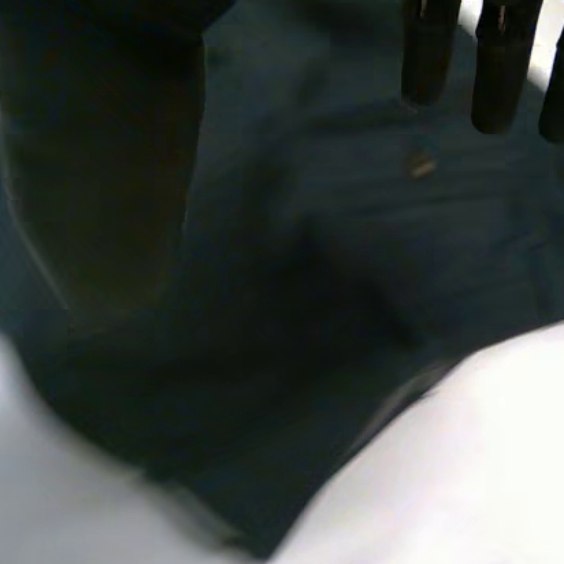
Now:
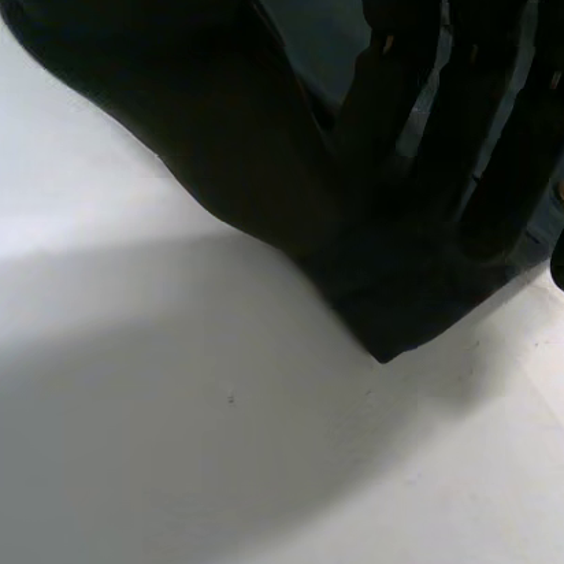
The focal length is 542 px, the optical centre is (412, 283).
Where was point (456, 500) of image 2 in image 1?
[412, 460]
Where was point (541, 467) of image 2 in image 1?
[466, 446]
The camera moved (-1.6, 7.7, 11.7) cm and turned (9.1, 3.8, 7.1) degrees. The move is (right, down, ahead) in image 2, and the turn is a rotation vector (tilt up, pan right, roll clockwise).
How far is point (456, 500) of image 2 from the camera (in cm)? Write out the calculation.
Match in image 1: (412, 460)
Lens distortion: small
With the camera's turn undone = (412, 460) rotated by (-9.1, -3.8, -7.1) degrees = (404, 562)
Shift in y = 562 - 500 = 62 px
Pixels from centre = 562 - 283 = 279 px
Depth = (focal length × move down - pixels from centre × move ahead) / shift = (542 × 7.7 - 279 × 11.7) / 62 = (4173.4 - 3264.3) / 62 = 909.1 / 62 = 14.7 cm
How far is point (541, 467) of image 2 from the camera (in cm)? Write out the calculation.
Match in image 1: (466, 446)
Lens distortion: small
With the camera's turn undone = (466, 446) rotated by (-9.1, -3.8, -7.1) degrees = (458, 538)
Shift in x = 458 - 541 = -83 px
Pixels from centre = 458 - 412 = 46 px
Depth = (focal length × move right - pixels from centre × move ahead) / shift = (542 × (-1.6) - 46 × 11.7) / (-83) = (-867.2 - 538.2) / (-83) = -1405.4 / (-83) = 16.9 cm
